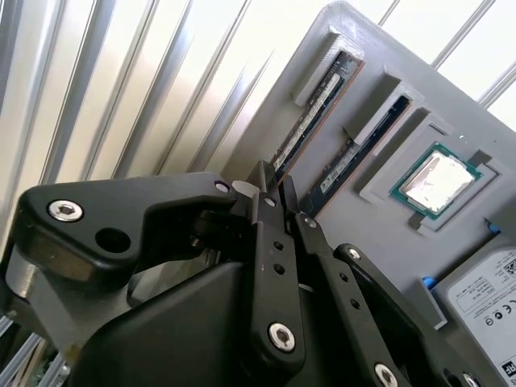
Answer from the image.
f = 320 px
Operator: the processor chip at (x=439, y=176), width
Reply in plain English.
Robot: The processor chip at (x=439, y=176) is roughly 3.6cm across.
Operator: What's the range from the camera to the processor chip at (x=439, y=176)? Reply in plain English.
Robot: The processor chip at (x=439, y=176) lies at roughly 17.8cm from the camera.
